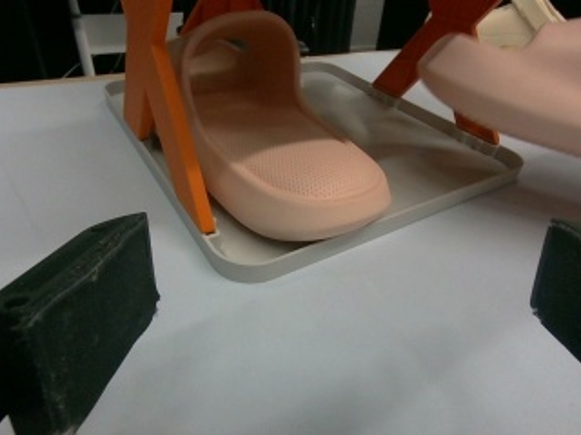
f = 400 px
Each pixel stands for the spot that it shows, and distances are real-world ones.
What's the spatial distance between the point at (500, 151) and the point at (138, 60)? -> 257 millimetres
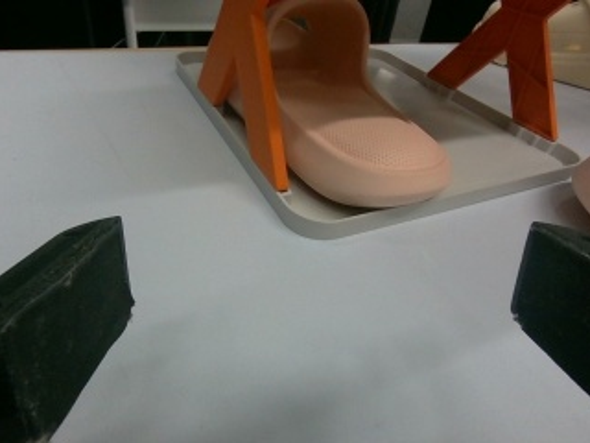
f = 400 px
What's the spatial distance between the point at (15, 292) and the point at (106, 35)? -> 1819 millimetres
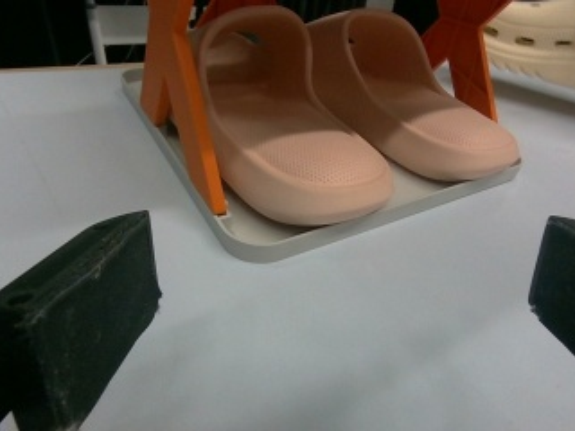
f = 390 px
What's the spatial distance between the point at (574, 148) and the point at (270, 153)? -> 308 millimetres
